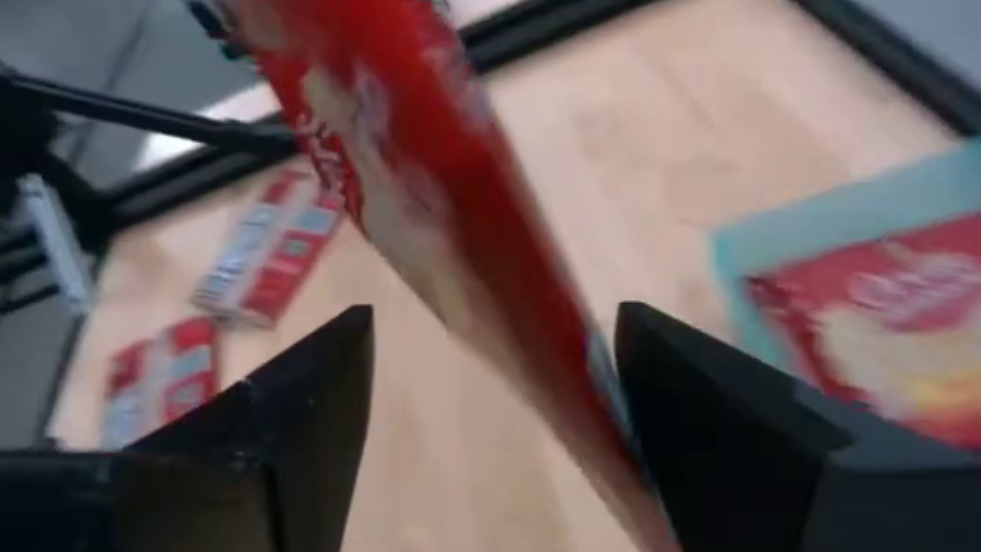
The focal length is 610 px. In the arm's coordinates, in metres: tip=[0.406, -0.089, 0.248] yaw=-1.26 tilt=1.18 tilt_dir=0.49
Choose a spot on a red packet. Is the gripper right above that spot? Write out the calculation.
Red packet: at (901, 312)
Spot straight below the gripper: below the image
Offset right in the image ~ 0.142 m
Offset up in the image ~ 0.111 m
Image right, in the arm's axes = (cos(yaw), sin(yaw)) = (cos(-1.26), sin(-1.26)) = (0.306, -0.952)
Image up, in the arm's axes = (-sin(yaw), cos(yaw)) = (0.952, 0.306)
Move = offset right * image right + offset up * image up = 0.142 * (0.306, -0.952) + 0.111 * (0.952, 0.306) = (0.149, -0.101) m
Target = tip + move = (0.406, -0.089) + (0.149, -0.101) = (0.555, -0.190) m
Length of the move = sqrt(0.149**2 + (-0.101)**2) = 0.180 m
Lined up (within 0.02 m)? 0.180 >= 0.02, so no
